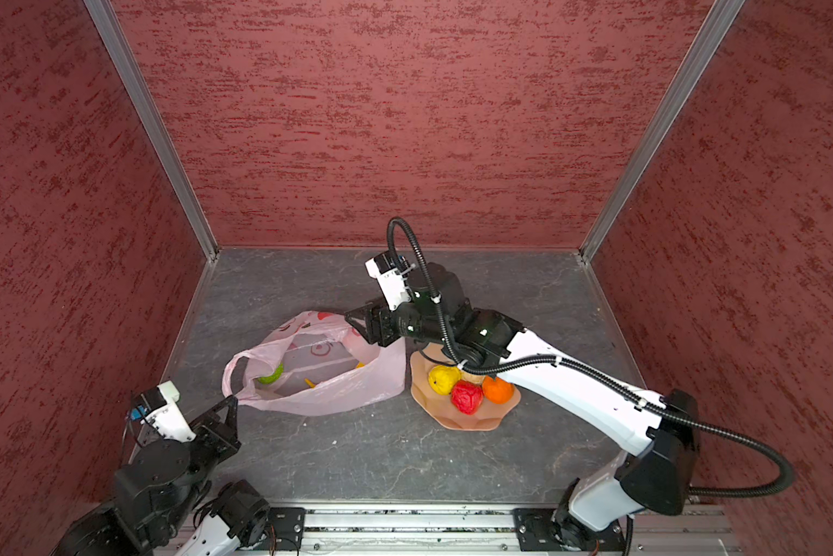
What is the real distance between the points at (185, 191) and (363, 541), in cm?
95.4
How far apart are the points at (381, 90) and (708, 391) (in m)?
0.95
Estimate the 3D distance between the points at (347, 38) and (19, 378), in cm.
83.2
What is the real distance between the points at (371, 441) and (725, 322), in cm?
75.5
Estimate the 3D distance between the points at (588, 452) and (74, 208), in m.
1.14
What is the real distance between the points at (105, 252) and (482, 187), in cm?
91.4
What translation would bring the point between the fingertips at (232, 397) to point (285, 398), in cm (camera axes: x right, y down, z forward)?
6.7, 2.3, 7.5
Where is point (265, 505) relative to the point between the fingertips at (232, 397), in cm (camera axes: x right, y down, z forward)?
4.5, 19.1, 3.0
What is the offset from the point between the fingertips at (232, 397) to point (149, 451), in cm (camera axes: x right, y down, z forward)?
-1.8, 0.4, -19.9
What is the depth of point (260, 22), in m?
0.79
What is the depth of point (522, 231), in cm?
121.2
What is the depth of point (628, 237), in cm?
108.1
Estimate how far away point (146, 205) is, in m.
0.94
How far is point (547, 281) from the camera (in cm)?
116.5
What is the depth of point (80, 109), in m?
0.74
